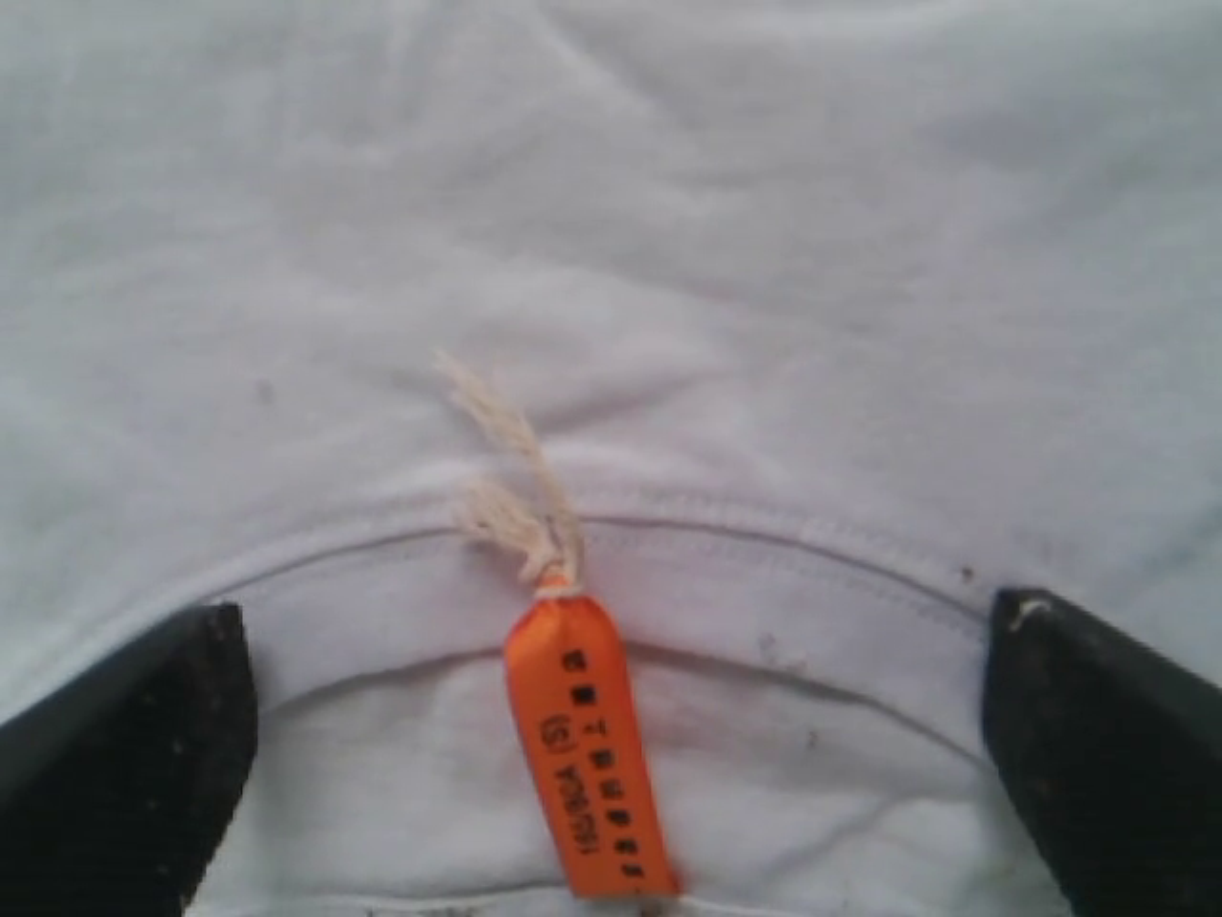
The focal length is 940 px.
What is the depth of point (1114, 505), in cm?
12.0
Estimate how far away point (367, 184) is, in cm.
11.8
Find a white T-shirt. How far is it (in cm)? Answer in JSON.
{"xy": [837, 285], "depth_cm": 11.7}
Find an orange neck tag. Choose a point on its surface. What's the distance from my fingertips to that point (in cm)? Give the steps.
Where the fingertips would meet: at (619, 666), depth ≈ 12.0 cm
Orange neck tag: at (566, 667), depth ≈ 11.1 cm
Forward = object depth - fingertip depth = 11.1 - 12.0 = -0.9 cm
Right of the fingertips ≈ -0.6 cm
Down from the fingertips ≈ -0.2 cm
Distance = √(forward² + right² + down²) = √((-0.9)² + (-0.6)² + (-0.2)²) = 1.1 cm
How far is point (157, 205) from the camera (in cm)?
12.0
